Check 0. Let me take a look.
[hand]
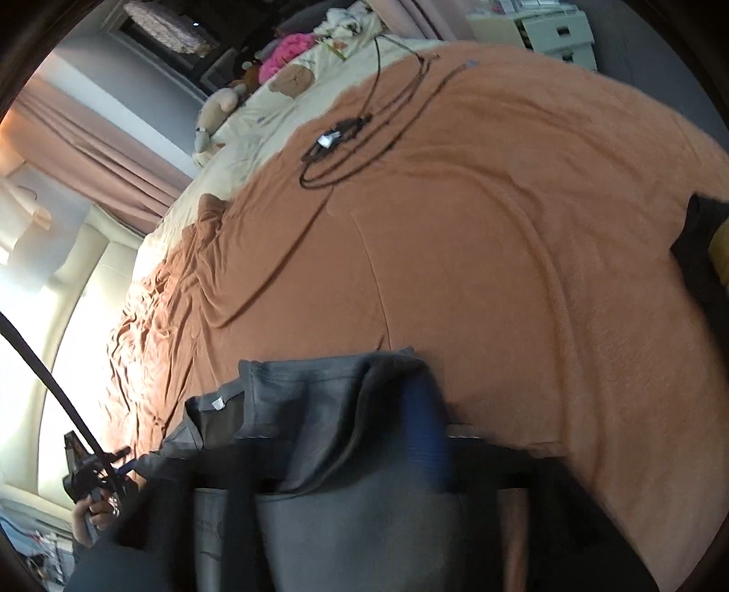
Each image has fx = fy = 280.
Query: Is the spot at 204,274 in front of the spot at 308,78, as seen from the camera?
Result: Yes.
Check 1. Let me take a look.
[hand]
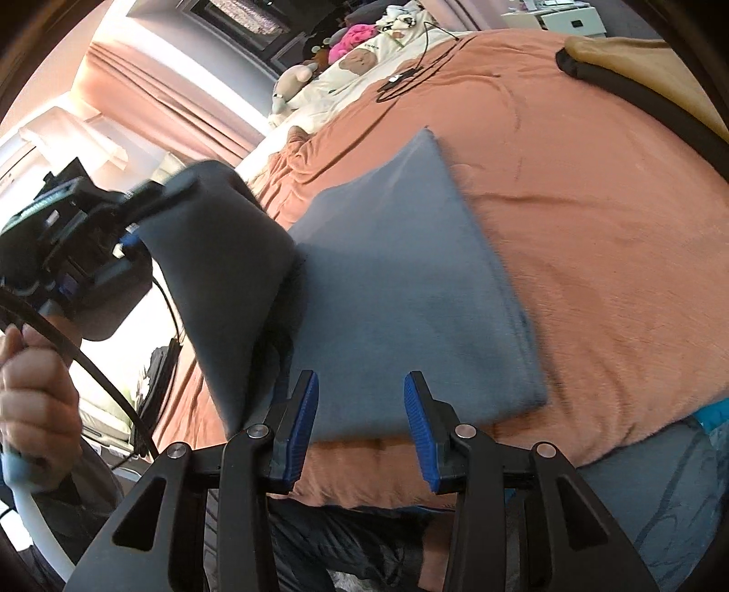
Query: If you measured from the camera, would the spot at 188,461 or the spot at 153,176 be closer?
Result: spot at 188,461
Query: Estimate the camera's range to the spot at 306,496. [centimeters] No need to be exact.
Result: 16
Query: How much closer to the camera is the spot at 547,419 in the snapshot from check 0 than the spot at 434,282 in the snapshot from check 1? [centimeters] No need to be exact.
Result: 5
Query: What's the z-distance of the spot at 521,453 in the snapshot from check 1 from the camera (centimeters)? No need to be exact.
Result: 6
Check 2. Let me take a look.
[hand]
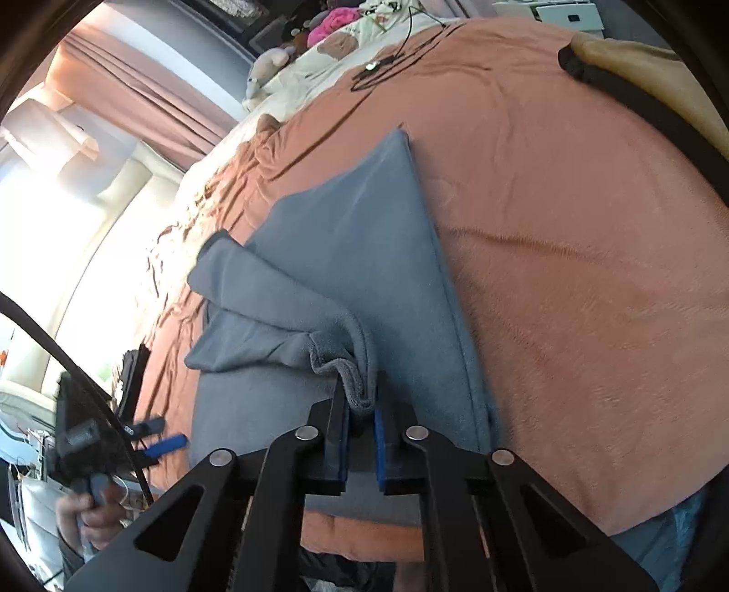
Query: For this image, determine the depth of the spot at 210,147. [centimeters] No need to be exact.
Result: 132
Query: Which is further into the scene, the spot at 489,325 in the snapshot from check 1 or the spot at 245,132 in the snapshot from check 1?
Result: spot at 245,132 in the snapshot from check 1
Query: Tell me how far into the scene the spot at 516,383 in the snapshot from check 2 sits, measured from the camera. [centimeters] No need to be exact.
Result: 12
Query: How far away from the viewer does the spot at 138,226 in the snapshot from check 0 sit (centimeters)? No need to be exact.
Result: 116
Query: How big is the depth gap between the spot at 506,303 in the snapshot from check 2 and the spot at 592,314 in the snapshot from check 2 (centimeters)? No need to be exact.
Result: 3
